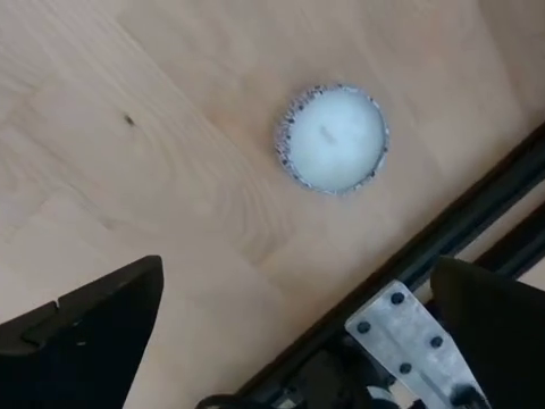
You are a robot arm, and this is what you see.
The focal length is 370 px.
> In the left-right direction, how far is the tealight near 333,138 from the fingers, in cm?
Right: 3.0 cm
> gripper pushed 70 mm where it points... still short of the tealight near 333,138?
Yes
